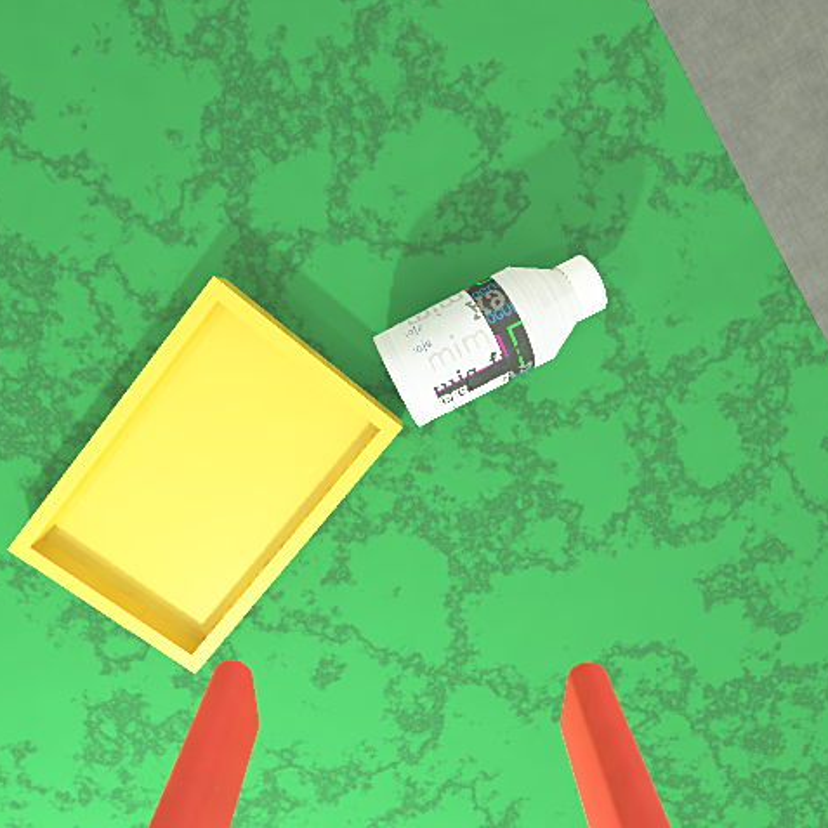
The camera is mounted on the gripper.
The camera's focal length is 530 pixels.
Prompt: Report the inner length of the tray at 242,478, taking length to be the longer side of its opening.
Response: 17.2 cm.

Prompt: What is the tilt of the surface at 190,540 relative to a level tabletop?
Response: 0 deg.

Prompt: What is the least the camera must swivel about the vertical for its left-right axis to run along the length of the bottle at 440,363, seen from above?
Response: 27 deg.

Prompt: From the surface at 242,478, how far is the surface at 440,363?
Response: 13.4 cm.

